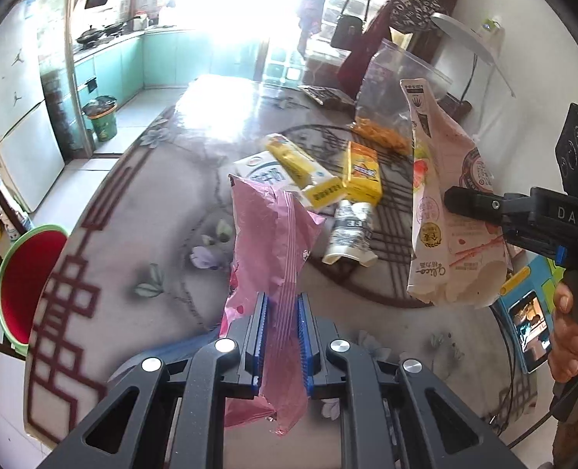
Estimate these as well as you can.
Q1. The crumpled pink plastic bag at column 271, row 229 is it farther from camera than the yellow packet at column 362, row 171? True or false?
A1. false

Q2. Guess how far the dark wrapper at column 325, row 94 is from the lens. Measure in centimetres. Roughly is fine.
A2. 57 cm, roughly.

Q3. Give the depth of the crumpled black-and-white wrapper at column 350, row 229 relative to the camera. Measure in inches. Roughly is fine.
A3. Roughly 10 in.

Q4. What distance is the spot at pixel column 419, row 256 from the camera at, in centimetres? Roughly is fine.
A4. 13 cm, roughly.

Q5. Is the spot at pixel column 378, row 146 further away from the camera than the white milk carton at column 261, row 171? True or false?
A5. true

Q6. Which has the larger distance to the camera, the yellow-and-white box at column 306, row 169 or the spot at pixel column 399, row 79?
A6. The more distant is the spot at pixel column 399, row 79.

